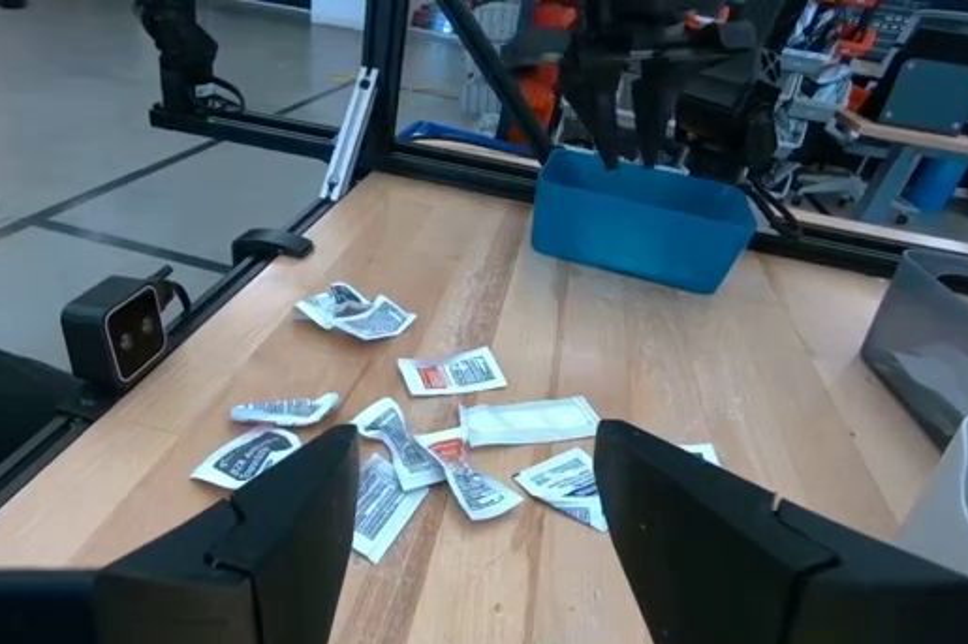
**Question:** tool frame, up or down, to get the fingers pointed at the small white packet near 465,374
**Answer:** down

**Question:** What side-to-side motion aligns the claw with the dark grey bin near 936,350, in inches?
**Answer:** right: 13

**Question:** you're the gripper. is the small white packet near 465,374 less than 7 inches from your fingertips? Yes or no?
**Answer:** No

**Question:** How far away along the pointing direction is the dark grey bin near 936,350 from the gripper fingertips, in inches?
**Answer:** 11

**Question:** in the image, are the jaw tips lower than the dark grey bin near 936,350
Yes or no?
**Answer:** Yes

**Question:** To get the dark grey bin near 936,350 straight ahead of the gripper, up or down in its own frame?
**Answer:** down

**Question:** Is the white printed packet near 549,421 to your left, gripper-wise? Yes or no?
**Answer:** No

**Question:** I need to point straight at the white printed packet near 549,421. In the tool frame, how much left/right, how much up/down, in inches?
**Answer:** right: 3; down: 5

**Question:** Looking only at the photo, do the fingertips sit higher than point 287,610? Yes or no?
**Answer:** Yes

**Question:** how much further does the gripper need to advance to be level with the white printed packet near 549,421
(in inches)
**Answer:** 9

